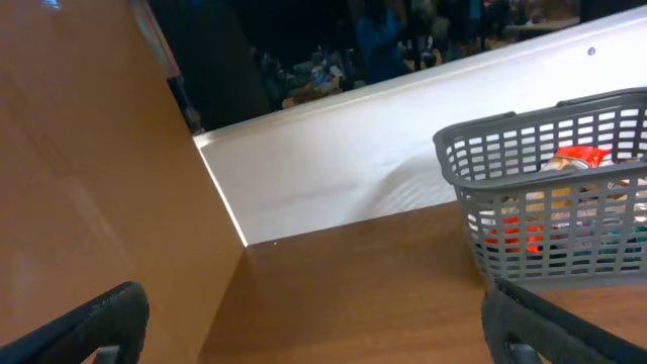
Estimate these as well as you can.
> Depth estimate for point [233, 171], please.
980 millimeters
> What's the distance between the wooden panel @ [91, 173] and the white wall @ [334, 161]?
577 millimeters
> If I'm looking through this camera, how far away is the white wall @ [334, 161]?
947 millimeters
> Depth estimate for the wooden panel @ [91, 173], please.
579 millimeters
